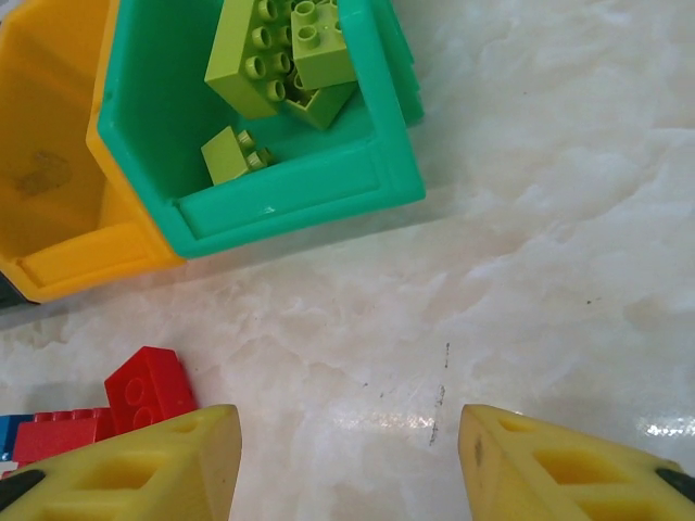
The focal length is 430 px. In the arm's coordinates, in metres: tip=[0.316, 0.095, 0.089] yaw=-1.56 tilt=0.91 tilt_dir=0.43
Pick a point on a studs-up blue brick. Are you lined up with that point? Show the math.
Studs-up blue brick: at (11, 422)
Where the gripper would land if lowered vertically: (446, 424)
Error right in the image ≈ -0.230 m
Error up in the image ≈ 0.001 m
Image right, in the arm's axes = (cos(yaw), sin(yaw)) = (cos(-1.56), sin(-1.56)) = (0.011, -1.000)
Image up, in the arm's axes = (-sin(yaw), cos(yaw)) = (1.000, 0.011)
Move = error right × image right + error up × image up = -0.230 × (0.011, -1.000) + 0.001 × (1.000, 0.011) = (-0.002, 0.230) m
Goal = tip + move = (0.316, 0.095) + (-0.002, 0.230) = (0.314, 0.325) m
Length of the move = √((-0.002)² + 0.230²) = 0.230 m
Lined up (within 0.02 m)? 0.230 ≥ 0.02, so no
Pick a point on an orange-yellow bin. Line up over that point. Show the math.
Orange-yellow bin: at (83, 252)
Where the gripper would land if lowered vertically: (446, 424)
Error right in the image ≈ -0.174 m
Error up in the image ≈ 0.086 m
Image right, in the arm's axes = (cos(yaw), sin(yaw)) = (cos(-1.56), sin(-1.56)) = (0.011, -1.000)
Image up, in the arm's axes = (-sin(yaw), cos(yaw)) = (1.000, 0.011)
Move = error right × image right + error up × image up = -0.174 × (0.011, -1.000) + 0.086 × (1.000, 0.011) = (0.084, 0.175) m
Goal = tip + move = (0.316, 0.095) + (0.084, 0.175) = (0.400, 0.270) m
Length of the move = √(0.084² + 0.175²) = 0.194 m
Already lined up (within 0.02 m)? 0.194 ≥ 0.02, so no
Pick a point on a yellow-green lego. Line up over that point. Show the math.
Yellow-green lego: at (250, 56)
Where the gripper would land if lowered vertically: (446, 424)
Error right in the image ≈ -0.058 m
Error up in the image ≈ 0.153 m
Image right, in the arm's axes = (cos(yaw), sin(yaw)) = (cos(-1.56), sin(-1.56)) = (0.011, -1.000)
Image up, in the arm's axes = (-sin(yaw), cos(yaw)) = (1.000, 0.011)
Move = error right × image right + error up × image up = -0.058 × (0.011, -1.000) + 0.153 × (1.000, 0.011) = (0.152, 0.060) m
Goal = tip + move = (0.316, 0.095) + (0.152, 0.060) = (0.468, 0.155) m
Length of the move = √(0.152² + 0.060²) = 0.163 m
Already lined up (within 0.02 m)? 0.163 ≥ 0.02, so no
